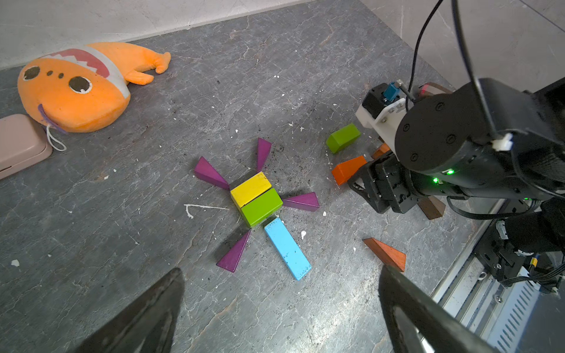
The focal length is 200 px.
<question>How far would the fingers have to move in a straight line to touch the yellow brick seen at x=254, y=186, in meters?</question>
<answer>0.220 meters.</answer>
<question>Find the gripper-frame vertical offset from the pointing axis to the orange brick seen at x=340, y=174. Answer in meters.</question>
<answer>0.081 meters down.</answer>
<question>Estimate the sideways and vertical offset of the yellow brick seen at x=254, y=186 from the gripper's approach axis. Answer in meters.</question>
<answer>0.043 meters to the left, 0.075 meters down.</answer>
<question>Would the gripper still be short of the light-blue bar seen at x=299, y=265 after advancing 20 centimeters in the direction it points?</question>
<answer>No.</answer>
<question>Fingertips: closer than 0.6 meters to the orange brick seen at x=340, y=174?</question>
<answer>Yes.</answer>
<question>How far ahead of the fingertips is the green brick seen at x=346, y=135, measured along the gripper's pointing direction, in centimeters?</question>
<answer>30.7 centimeters.</answer>
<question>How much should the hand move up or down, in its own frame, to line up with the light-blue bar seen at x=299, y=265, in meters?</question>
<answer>0.161 meters down.</answer>
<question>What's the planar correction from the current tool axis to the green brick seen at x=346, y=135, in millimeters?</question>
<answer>126 millimeters to the right, 30 millimeters down.</answer>
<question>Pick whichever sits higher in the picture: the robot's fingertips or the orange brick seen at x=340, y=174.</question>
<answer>The orange brick seen at x=340, y=174.</answer>
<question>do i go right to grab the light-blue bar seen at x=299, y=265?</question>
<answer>Yes.</answer>
